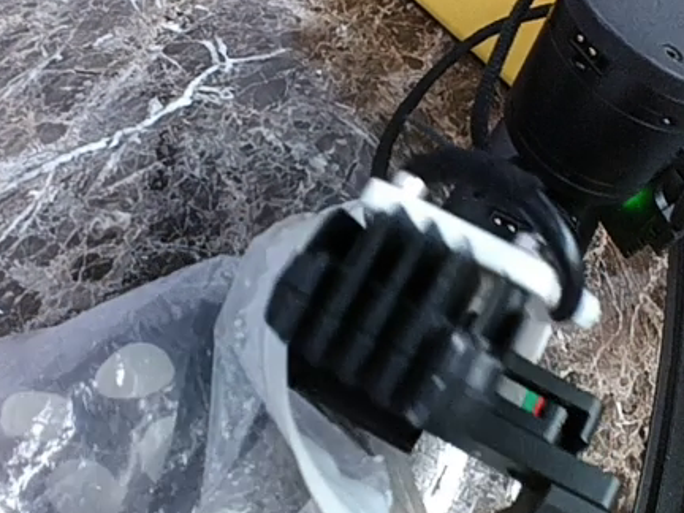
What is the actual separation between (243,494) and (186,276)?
0.10 meters

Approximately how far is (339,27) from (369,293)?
331mm

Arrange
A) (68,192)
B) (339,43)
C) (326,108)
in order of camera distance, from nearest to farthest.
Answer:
1. (68,192)
2. (326,108)
3. (339,43)

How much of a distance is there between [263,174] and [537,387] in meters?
0.18

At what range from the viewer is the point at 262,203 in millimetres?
269

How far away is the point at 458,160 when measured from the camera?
0.378 ft

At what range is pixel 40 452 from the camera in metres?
0.17

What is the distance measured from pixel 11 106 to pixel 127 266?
12.1cm

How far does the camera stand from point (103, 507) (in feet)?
0.55

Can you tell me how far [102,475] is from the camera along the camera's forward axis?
0.560ft

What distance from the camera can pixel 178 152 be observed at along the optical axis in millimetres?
269

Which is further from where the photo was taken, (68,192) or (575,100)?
(68,192)

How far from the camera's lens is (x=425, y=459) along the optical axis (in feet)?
0.74

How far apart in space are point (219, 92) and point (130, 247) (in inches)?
4.47

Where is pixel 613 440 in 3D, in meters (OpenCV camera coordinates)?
(0.148, 0.101, 0.260)

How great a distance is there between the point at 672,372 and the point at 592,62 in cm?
25.9

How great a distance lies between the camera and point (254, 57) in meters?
0.32

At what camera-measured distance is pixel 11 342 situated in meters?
0.19

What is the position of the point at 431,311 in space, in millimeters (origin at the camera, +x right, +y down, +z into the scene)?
(13, 8, 78)

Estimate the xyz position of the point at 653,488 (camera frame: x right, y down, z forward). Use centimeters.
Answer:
(17.4, 13.1, 25.1)

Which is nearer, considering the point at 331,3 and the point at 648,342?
the point at 648,342

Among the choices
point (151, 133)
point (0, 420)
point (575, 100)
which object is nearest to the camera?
point (575, 100)

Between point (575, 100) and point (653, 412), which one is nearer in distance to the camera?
point (575, 100)
